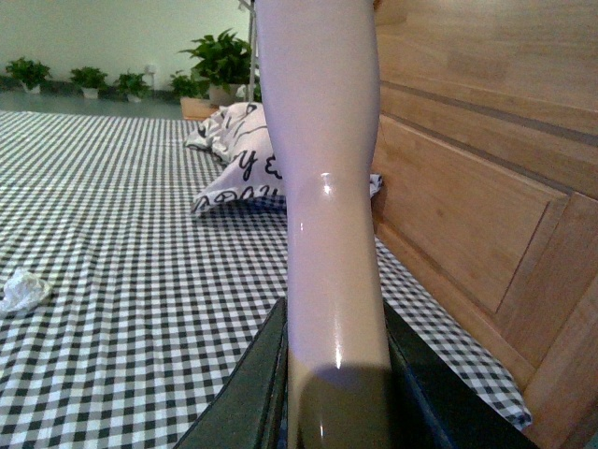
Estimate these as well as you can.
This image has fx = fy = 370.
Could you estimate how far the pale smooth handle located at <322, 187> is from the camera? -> 97 mm
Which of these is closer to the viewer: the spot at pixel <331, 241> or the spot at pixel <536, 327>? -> the spot at pixel <331, 241>
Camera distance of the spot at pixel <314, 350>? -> 79 mm
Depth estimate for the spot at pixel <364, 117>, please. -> 106 mm
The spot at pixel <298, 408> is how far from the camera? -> 76 mm
